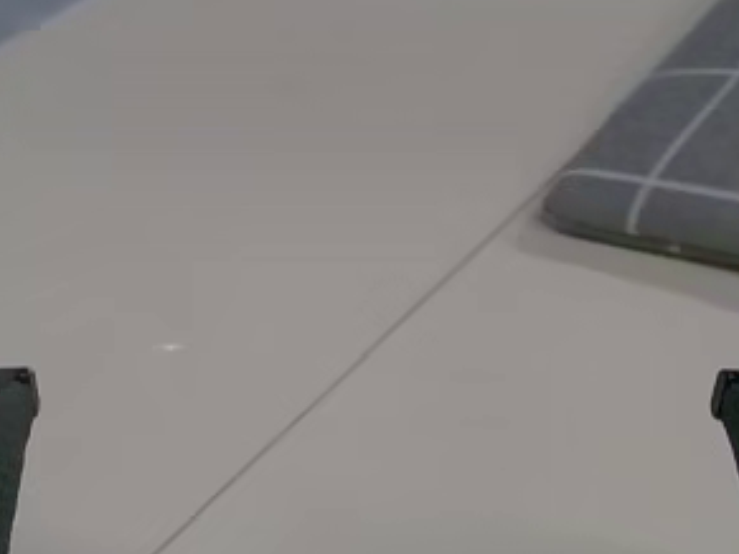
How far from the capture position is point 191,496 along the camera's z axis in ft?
0.742

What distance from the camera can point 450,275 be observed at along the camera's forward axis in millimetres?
266

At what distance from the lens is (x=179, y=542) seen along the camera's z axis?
0.216 meters

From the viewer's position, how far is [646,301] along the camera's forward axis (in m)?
0.235

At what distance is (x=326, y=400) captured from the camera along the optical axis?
0.240 meters

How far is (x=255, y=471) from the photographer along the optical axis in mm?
227

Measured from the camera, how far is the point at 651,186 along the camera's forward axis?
0.251 metres

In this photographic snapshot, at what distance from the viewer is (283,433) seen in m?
0.235
